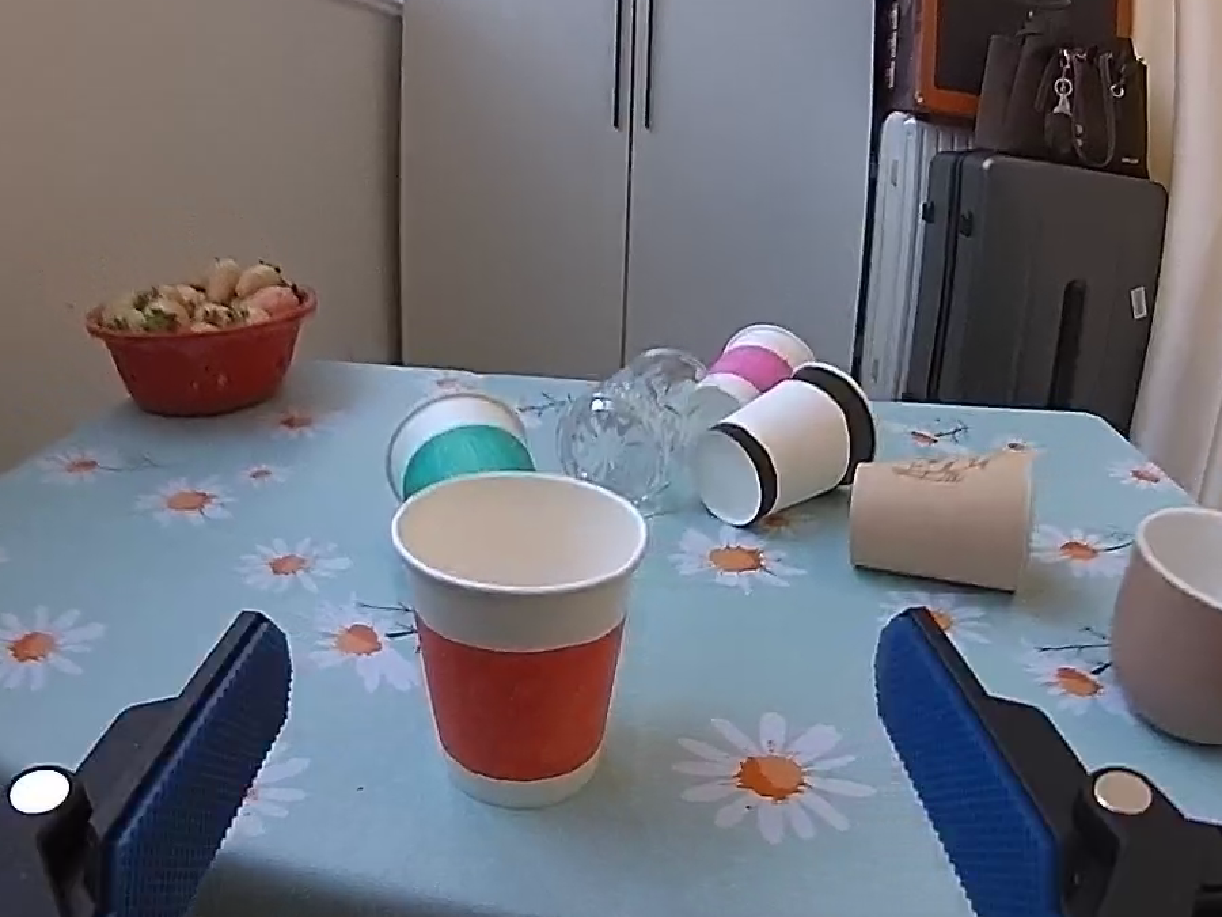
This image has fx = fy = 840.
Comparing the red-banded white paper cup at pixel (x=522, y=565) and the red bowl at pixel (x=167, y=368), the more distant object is the red bowl.
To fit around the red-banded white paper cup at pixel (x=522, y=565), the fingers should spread 60 millimetres.
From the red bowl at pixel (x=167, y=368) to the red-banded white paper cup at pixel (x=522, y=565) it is 414 millimetres.
